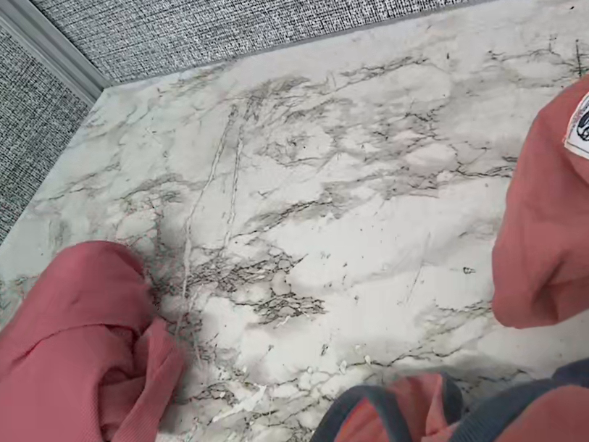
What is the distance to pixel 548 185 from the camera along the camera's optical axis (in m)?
0.280

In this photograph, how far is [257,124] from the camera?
554 mm

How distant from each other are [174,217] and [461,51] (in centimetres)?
33.4

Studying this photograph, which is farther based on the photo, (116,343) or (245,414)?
(116,343)

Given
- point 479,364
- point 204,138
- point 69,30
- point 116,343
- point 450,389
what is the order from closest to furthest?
1. point 450,389
2. point 479,364
3. point 116,343
4. point 204,138
5. point 69,30

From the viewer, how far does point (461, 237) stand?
33.8 cm

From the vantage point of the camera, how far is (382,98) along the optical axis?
1.522ft

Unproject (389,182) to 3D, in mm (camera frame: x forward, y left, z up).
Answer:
(404, -82, 30)

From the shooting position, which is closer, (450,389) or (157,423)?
(450,389)

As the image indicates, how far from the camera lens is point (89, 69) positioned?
0.845m

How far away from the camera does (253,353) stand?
0.388 metres

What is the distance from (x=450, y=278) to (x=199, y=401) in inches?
8.38

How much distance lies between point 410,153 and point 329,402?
0.201m

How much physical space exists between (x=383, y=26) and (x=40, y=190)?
53.2 centimetres

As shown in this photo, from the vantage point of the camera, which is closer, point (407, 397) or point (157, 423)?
point (407, 397)

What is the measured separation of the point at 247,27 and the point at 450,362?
49.7 cm

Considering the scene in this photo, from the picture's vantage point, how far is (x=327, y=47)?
562mm

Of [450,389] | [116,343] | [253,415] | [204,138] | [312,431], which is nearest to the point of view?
[450,389]

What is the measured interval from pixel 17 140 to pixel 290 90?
0.470 meters

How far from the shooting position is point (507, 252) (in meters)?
0.266

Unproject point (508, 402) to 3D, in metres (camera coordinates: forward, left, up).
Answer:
(0.160, -0.075, -0.059)

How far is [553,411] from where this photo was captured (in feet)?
0.479

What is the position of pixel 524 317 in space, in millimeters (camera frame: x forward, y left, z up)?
(260, -132, -51)
